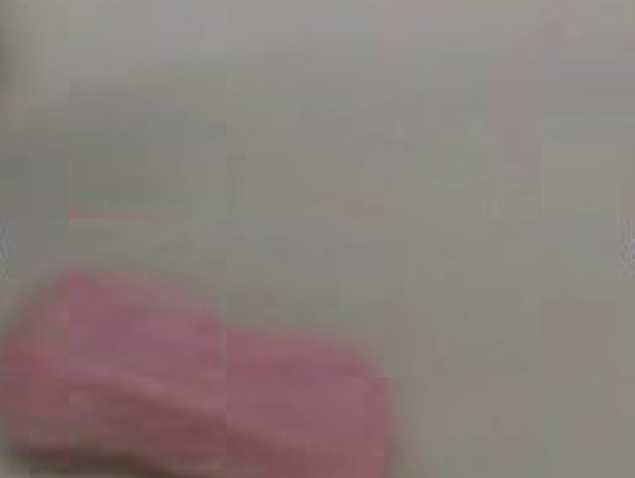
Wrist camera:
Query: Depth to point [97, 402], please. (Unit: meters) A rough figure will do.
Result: The depth is 0.21 meters.
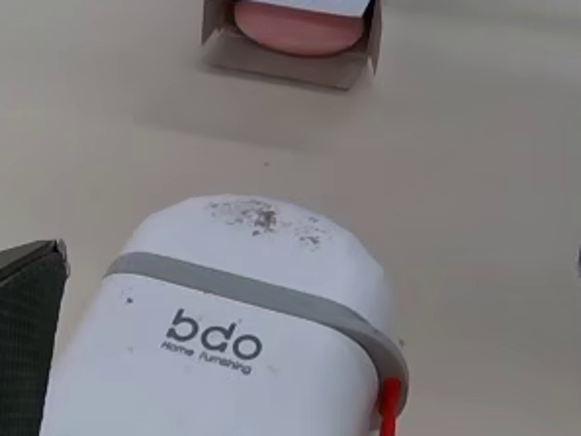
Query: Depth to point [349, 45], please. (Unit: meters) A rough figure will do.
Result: The depth is 0.28 meters.
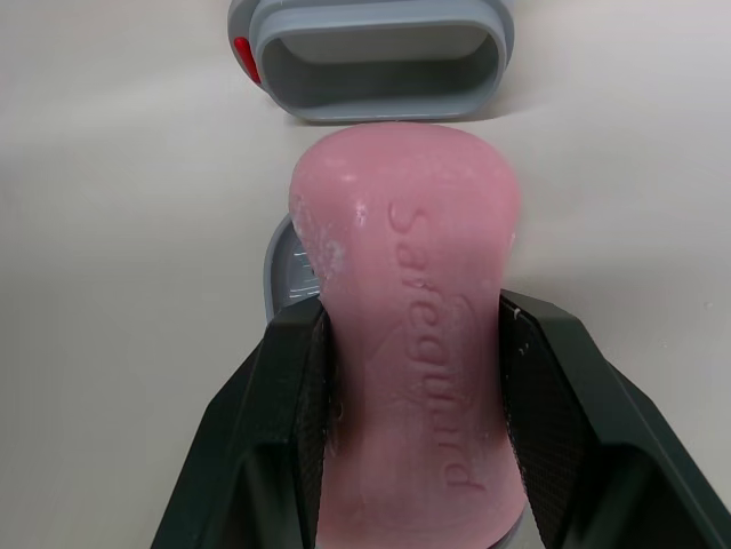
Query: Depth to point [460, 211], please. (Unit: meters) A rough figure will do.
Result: The depth is 0.08 meters.
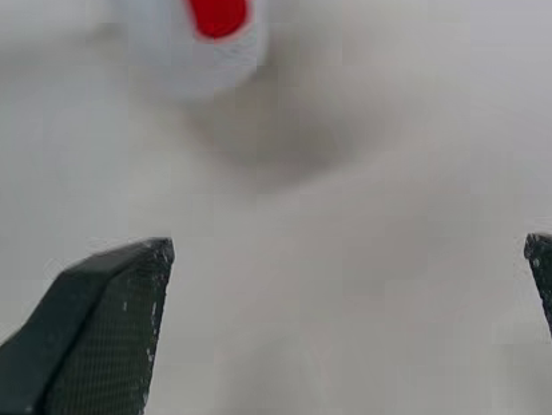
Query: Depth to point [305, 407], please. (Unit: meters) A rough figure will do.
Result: The depth is 0.12 meters.
